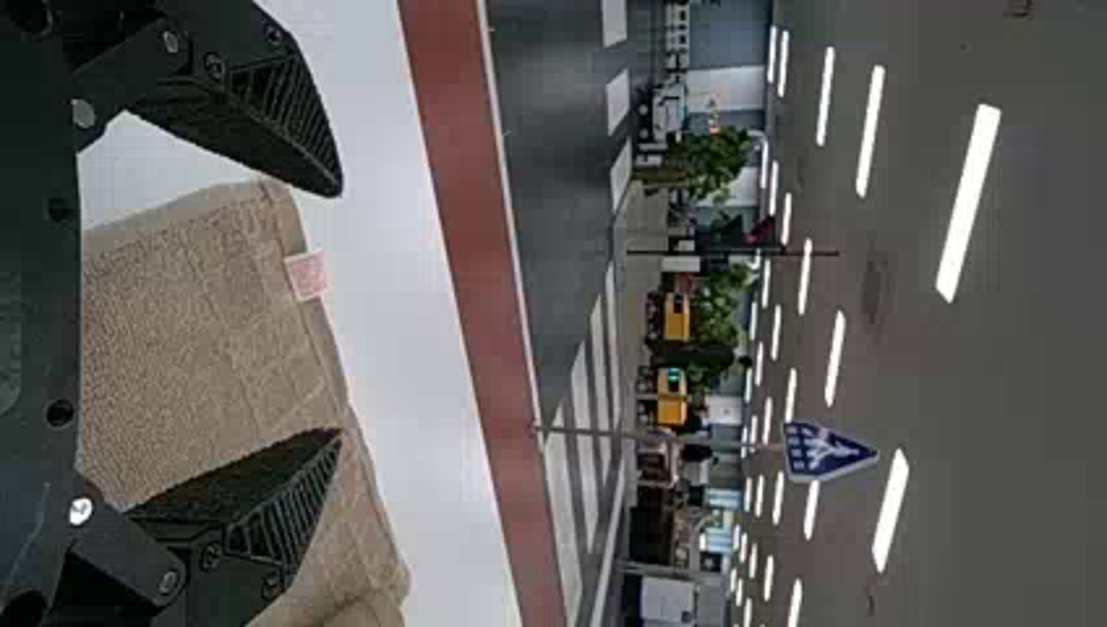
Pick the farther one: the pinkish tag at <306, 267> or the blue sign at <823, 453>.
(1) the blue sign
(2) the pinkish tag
1

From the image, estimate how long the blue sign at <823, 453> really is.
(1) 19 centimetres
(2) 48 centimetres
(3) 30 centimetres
2

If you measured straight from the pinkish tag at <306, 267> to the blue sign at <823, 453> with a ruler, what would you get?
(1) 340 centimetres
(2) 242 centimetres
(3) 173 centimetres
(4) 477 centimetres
1

